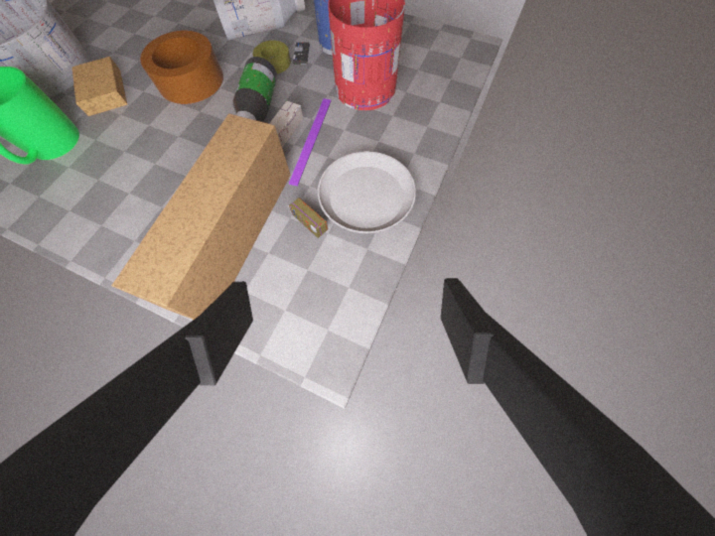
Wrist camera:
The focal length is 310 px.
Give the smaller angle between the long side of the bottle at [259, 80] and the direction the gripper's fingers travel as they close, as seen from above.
around 84°

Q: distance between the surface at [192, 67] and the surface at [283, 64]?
around 15 cm

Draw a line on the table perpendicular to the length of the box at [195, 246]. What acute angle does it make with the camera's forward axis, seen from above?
around 71°

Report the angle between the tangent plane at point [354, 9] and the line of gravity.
around 0°

